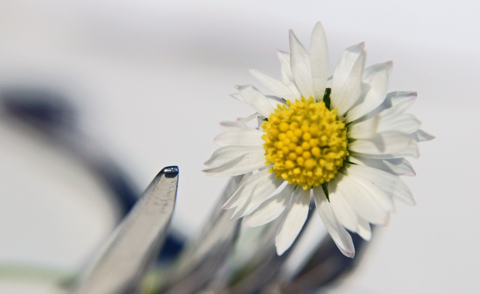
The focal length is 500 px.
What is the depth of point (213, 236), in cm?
5.9
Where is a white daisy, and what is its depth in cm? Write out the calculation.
Location: (320, 145)
Edges: (233, 216), (391, 70)
Size in the image = sqrt((391 - 233)^2 + (216 - 70)^2) = 215 px
Actual size: about 2.0 cm
Distance = focal length * actual size / size in the image = 500 * 2.0 / 215 = 4.7 cm
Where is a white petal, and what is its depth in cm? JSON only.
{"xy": [319, 61], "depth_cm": 4.8}
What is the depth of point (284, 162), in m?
0.048
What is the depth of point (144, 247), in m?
0.055
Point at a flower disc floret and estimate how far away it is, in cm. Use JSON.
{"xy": [305, 142], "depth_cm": 4.7}
